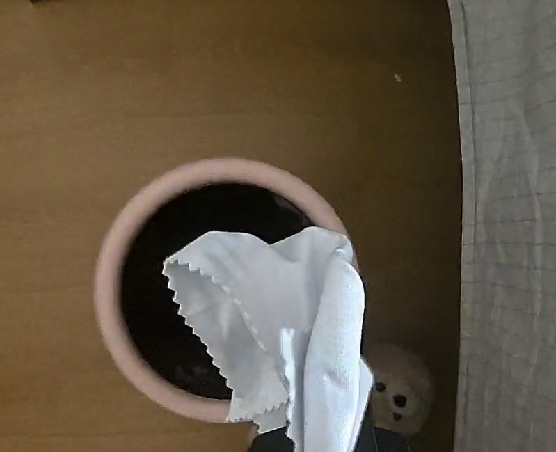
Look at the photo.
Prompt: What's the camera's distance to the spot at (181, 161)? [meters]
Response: Approximately 0.495m.

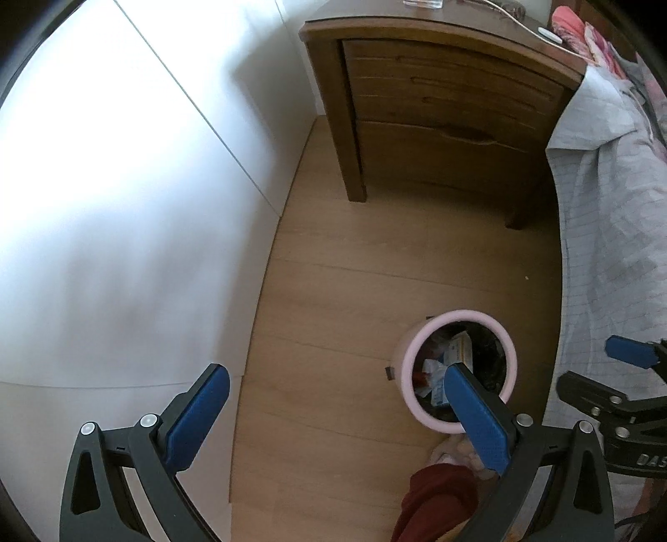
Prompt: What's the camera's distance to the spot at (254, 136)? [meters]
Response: Approximately 0.459m.

